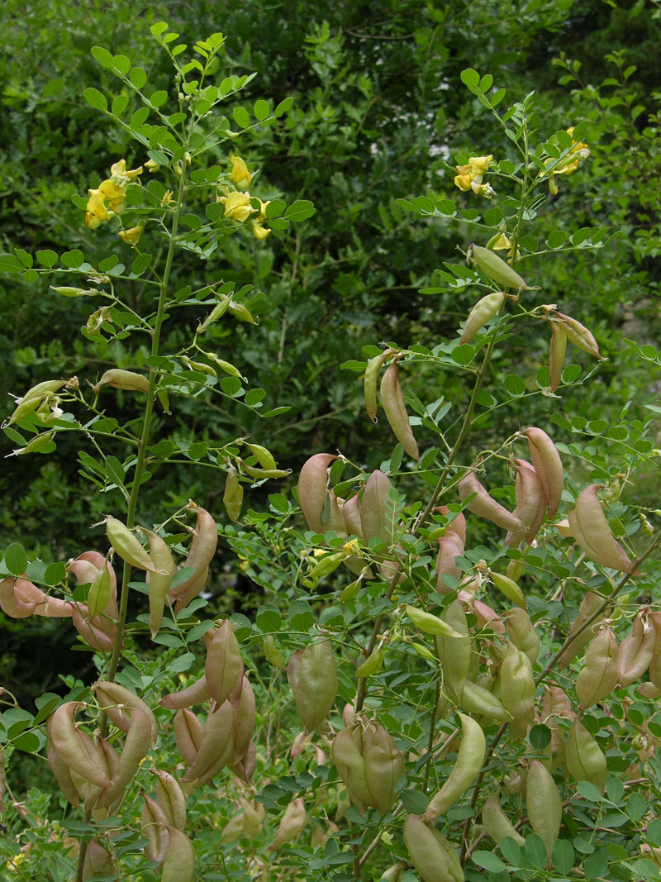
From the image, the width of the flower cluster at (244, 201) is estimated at 2.6 centimetres.
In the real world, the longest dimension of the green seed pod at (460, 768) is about 5.5 centimetres.
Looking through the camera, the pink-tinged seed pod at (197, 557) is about 77.1 centimetres away.
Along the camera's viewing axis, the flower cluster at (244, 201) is 79.2 centimetres out.
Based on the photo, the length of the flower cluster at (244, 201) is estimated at 5.1 centimetres.
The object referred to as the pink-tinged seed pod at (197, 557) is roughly 5.8 centimetres long.
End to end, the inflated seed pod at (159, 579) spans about 5.8 centimetres.
